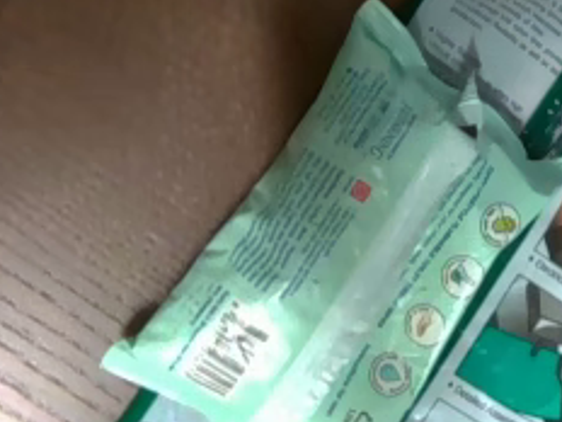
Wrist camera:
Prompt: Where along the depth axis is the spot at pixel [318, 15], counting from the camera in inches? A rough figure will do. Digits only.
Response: 10

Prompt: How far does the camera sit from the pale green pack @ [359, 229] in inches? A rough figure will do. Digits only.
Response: 9

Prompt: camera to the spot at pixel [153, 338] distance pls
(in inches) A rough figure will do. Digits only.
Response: 9

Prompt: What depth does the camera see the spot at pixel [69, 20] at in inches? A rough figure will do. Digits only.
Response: 10

